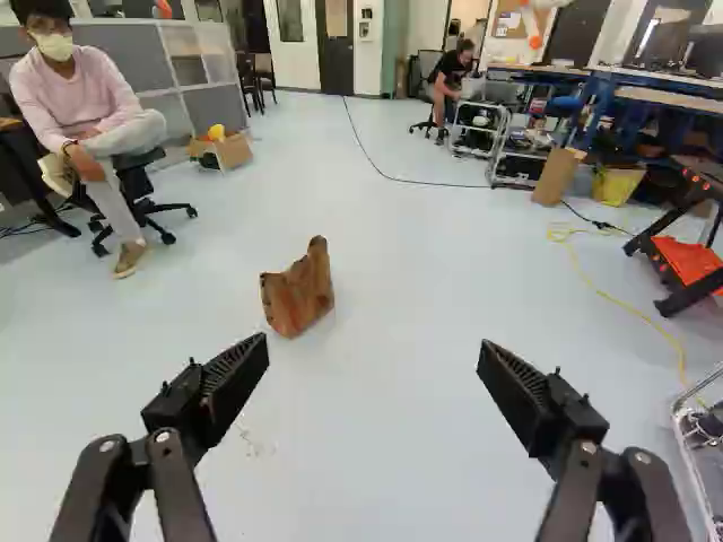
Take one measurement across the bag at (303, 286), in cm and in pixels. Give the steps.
Physical span ≈ 32.4 cm
Endpoints: (265, 314), (329, 269)
Apparent span = √((329 − 265)² + (314 − 269)²) = 78 px
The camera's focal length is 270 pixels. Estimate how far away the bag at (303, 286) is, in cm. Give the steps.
Distance = focal length × physical span / apparent span = 270 × 32.4 / 78 = 112.2 cm
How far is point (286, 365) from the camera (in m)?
1.073
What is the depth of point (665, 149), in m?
2.138
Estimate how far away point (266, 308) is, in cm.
108.4
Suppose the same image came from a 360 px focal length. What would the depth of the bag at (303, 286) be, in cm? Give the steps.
Distance = focal length × physical span / apparent span = 360 × 32.4 / 78 = 149.5 cm
